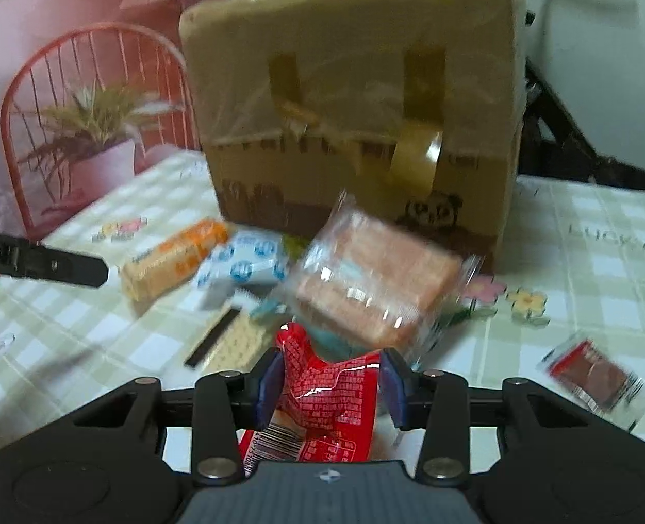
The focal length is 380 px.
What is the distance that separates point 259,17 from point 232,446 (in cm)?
29.2

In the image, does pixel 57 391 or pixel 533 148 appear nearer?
pixel 57 391

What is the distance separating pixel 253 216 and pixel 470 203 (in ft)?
0.708

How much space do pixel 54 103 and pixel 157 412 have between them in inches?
28.73

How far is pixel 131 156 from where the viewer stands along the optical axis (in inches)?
26.57

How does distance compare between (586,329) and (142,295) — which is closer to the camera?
(586,329)

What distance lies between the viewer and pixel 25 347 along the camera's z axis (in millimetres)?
282

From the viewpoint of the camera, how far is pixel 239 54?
11.04 inches

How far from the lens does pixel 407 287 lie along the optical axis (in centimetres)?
21.2

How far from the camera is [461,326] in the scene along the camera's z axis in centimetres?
24.5

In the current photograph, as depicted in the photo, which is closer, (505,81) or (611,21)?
(505,81)

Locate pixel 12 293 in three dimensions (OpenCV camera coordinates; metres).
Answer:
(-0.389, 0.039, 0.366)

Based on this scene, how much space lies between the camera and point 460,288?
22.6 centimetres

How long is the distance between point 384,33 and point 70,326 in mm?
354

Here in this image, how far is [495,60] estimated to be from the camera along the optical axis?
0.195m

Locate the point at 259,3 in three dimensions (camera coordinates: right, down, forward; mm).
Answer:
(-49, -196, 243)

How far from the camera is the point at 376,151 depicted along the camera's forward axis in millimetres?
273

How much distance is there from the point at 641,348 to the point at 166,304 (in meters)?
0.371

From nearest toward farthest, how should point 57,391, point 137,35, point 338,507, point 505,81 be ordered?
point 338,507 < point 505,81 < point 57,391 < point 137,35

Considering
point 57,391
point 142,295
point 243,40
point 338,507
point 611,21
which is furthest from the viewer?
point 611,21

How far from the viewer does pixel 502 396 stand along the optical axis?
8.3 cm

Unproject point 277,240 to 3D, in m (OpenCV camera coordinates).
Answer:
(-0.044, -0.021, 0.371)

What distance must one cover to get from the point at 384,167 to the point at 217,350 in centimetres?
17.4
